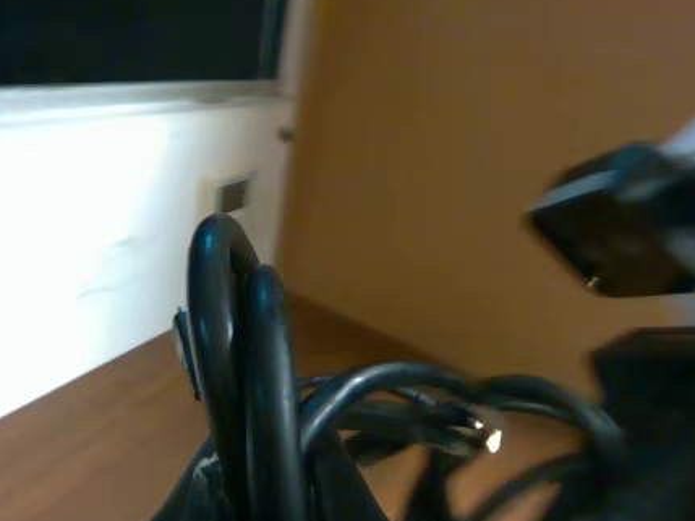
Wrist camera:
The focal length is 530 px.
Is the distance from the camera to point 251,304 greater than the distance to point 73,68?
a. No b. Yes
a
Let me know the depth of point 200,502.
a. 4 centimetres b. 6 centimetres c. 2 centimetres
b
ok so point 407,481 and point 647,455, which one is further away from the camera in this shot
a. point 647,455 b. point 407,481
b
